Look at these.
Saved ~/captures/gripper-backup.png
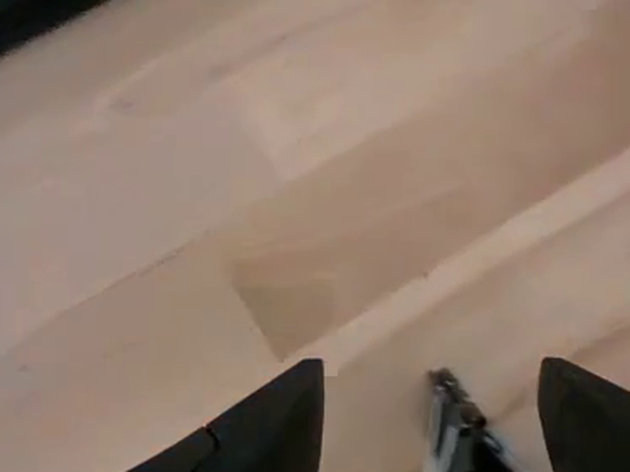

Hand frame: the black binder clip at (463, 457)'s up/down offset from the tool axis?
A correction of 1.5 inches down.
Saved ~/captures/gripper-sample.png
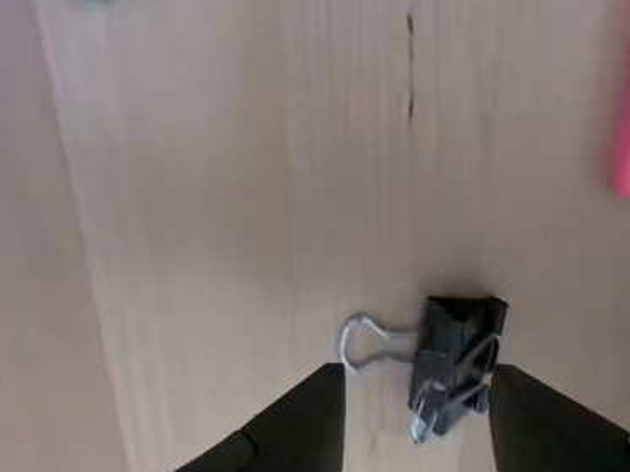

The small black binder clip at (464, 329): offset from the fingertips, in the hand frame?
It's 0.5 inches to the right, 0.0 inches up and 1.1 inches forward.
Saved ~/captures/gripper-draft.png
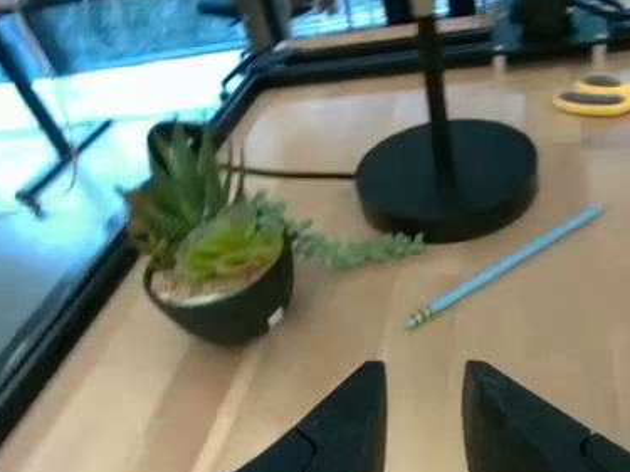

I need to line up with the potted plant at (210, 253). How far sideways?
From here, 4.3 inches to the left.
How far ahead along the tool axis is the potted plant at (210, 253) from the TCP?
That'd be 9.0 inches.
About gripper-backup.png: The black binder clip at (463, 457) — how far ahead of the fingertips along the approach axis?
Estimated 1.2 inches.
